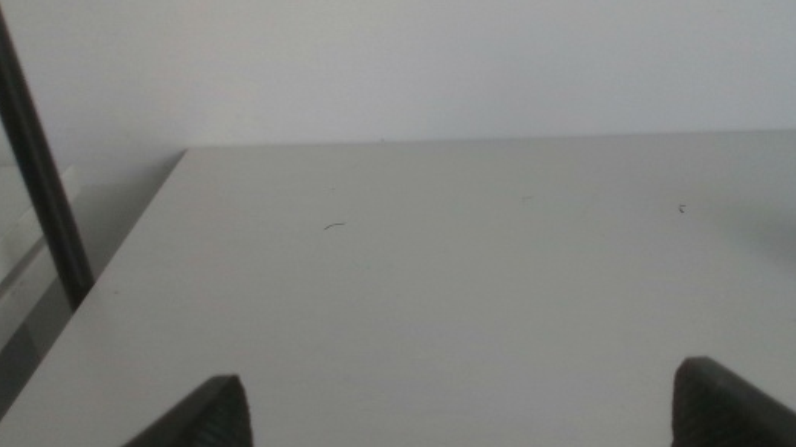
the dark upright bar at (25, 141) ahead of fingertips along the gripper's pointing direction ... 11.8 in
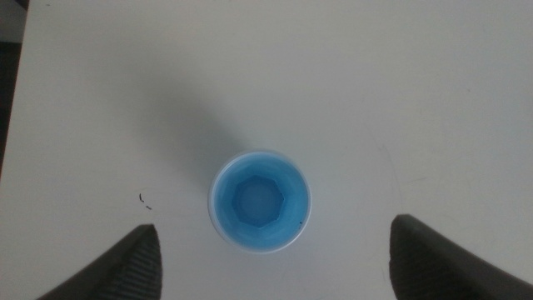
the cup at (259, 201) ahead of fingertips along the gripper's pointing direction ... 7.9 in
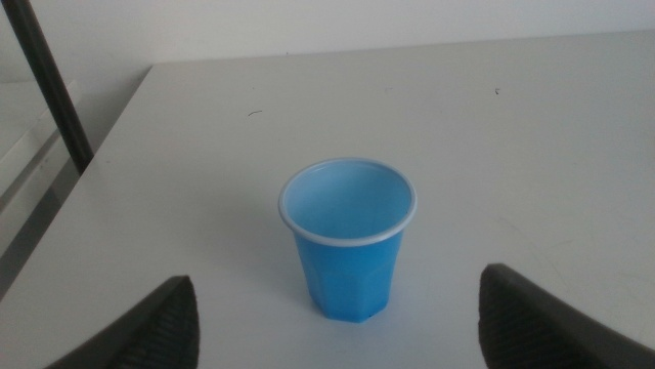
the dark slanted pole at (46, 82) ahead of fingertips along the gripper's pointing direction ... 12.1 in
